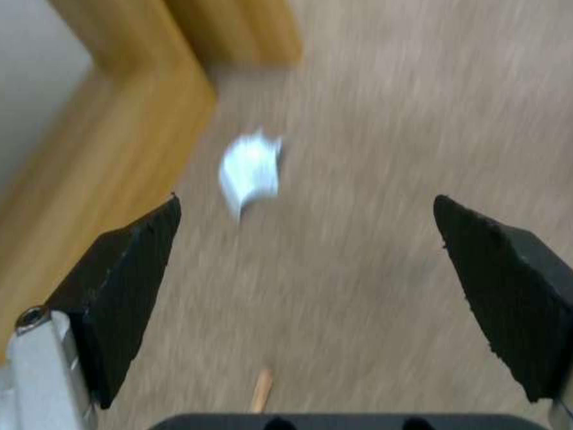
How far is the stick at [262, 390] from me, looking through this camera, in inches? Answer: Around 14.0 in.
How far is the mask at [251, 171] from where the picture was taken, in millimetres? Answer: Close to 491 mm.
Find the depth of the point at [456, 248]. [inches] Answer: 4.5 in, roughly.
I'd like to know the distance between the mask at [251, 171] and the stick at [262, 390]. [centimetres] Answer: Around 24.4 cm.
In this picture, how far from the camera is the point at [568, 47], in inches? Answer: About 14.9 in from the camera.
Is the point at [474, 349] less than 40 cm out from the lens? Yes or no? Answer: yes
